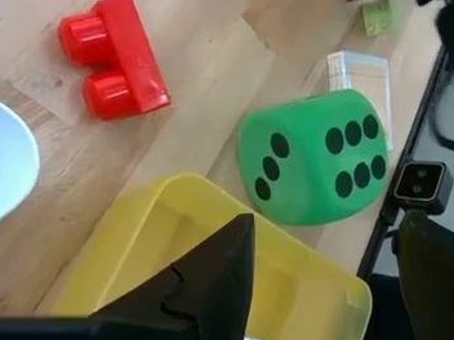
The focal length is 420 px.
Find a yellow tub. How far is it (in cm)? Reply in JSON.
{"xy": [311, 298], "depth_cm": 32.8}
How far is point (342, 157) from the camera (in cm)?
26.6
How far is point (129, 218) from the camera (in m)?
0.210
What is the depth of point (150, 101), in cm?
23.0
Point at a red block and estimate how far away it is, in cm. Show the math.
Pixel: (101, 35)
Edge pixels: (91, 8), (132, 115)
Size in the image = √((132 - 91)² + (115 - 8)²) = 115 px
Real size ≈ 5.9 cm
Distance = focal length × real size / size in the image = 420 × 5.9 / 115 = 21.5 cm
